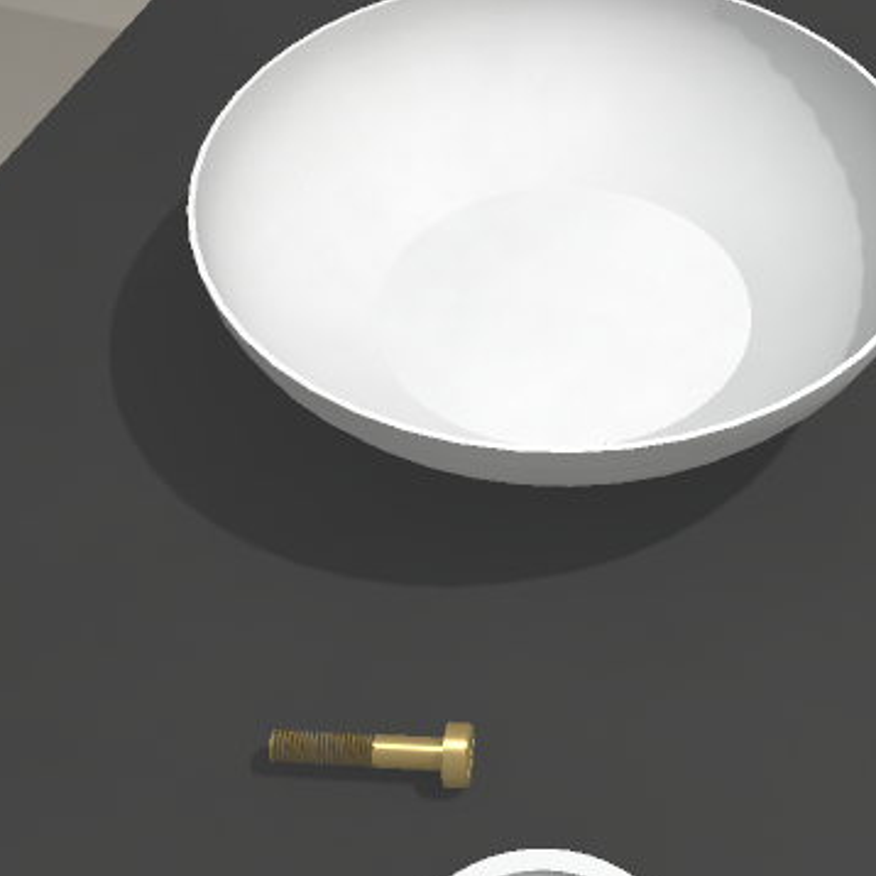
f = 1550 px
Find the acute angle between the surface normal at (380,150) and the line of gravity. 41 degrees
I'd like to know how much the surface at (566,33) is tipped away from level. 58 degrees
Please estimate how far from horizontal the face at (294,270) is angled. 40 degrees
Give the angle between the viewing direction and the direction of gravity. 42 degrees
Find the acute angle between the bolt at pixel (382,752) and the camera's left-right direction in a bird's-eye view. 7 degrees
